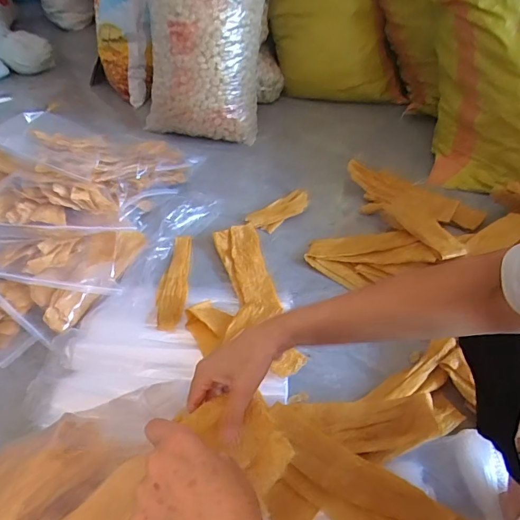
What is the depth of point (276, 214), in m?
1.198
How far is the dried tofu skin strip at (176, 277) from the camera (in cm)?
104.9
